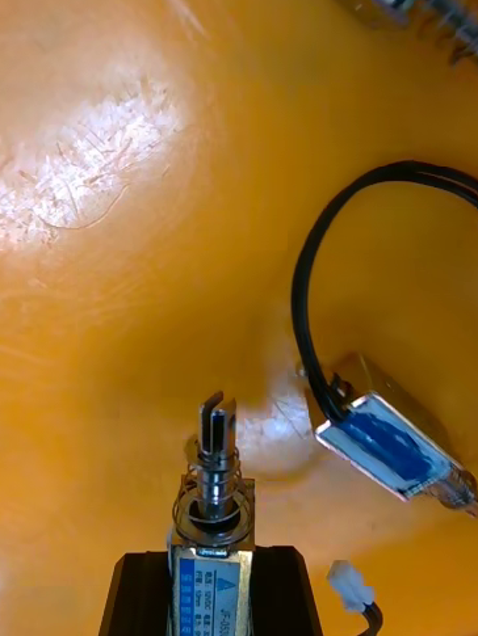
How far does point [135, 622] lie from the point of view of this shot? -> Roughly 0.082 m.
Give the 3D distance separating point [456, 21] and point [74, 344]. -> They're about 0.089 m apart.
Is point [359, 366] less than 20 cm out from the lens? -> yes
